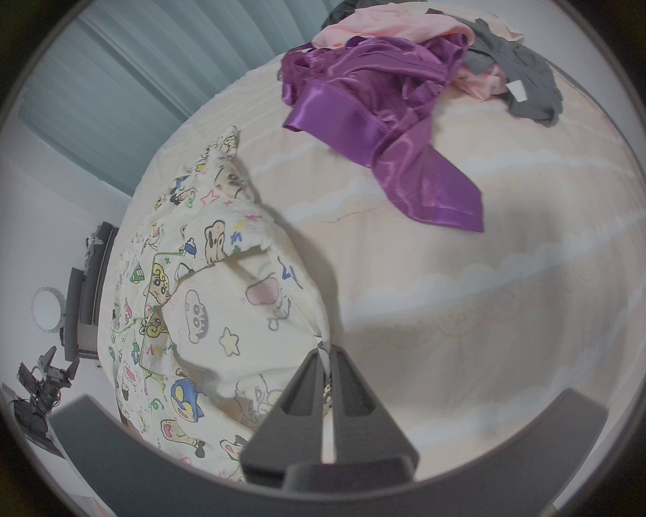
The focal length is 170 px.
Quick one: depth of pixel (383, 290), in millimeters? 92
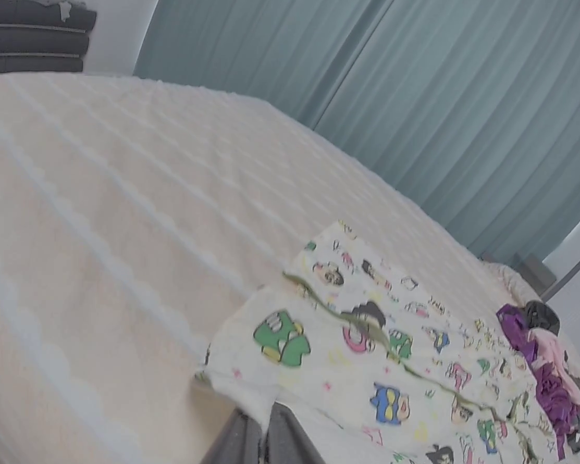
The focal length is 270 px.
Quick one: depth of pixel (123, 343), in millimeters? 135
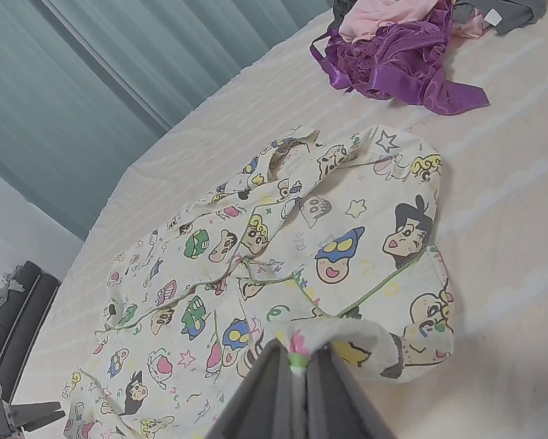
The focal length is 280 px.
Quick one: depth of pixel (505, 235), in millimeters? 168
